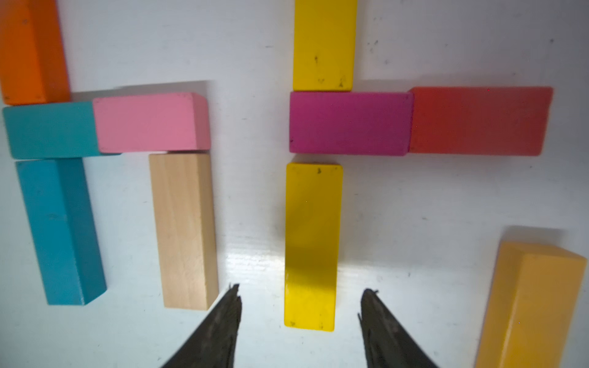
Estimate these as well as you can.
- end effector tip to the single block at column 529, row 302 distance: 12 cm
